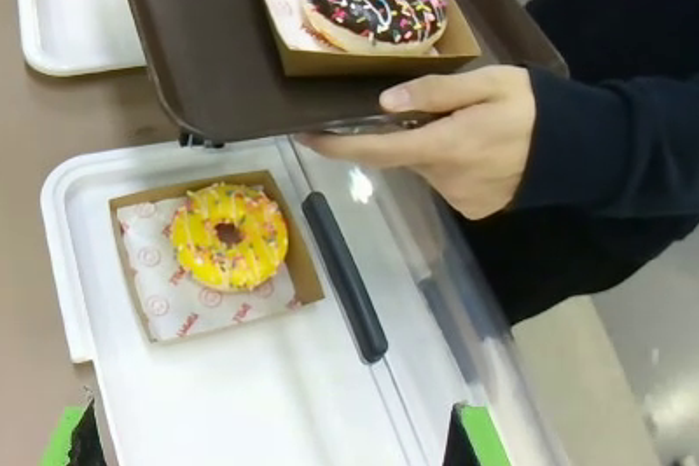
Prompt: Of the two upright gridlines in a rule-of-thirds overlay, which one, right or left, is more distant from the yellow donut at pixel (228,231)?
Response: right

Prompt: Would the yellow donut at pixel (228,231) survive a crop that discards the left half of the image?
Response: no

